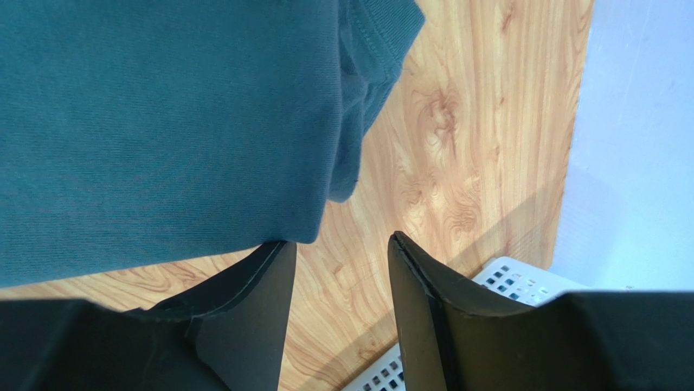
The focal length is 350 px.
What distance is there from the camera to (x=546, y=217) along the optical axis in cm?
40.4

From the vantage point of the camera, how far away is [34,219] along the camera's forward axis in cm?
12.7

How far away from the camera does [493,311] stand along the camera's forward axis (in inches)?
2.50

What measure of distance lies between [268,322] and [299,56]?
99mm

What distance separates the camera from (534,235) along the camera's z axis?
410mm

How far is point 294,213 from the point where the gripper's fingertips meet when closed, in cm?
2.3

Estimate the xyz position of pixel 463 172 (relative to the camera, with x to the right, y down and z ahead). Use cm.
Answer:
(9.4, -1.7, 27.0)

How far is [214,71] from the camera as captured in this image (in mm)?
131

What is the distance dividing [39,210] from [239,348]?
10.8 centimetres

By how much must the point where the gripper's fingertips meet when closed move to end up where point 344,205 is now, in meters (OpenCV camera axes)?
(0.002, -0.011, 0.070)

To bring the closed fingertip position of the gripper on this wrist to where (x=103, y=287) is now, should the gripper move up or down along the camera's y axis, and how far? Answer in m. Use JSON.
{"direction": "down", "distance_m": 0.026}

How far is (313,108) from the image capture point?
0.480 feet

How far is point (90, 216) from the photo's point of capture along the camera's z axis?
0.134 m

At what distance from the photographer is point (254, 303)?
84 millimetres

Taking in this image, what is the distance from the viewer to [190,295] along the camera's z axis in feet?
0.257

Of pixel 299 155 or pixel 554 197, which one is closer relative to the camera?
pixel 299 155

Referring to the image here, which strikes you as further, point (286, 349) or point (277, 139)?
point (286, 349)

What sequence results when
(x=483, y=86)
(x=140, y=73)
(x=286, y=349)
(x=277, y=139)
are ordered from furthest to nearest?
(x=286, y=349)
(x=483, y=86)
(x=277, y=139)
(x=140, y=73)

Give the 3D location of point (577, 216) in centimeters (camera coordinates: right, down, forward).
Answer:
(27.4, 2.5, 40.3)

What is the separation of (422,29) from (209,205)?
0.460ft

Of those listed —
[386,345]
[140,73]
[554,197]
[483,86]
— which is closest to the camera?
[140,73]

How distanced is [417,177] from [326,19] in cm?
13.4

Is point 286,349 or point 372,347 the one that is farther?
point 372,347

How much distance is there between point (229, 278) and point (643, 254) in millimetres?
434

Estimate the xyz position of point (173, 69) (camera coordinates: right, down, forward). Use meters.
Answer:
(-0.061, -0.045, 0.126)

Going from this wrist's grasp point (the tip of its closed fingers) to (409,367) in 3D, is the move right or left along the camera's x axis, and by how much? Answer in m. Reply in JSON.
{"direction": "right", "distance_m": 0.020}
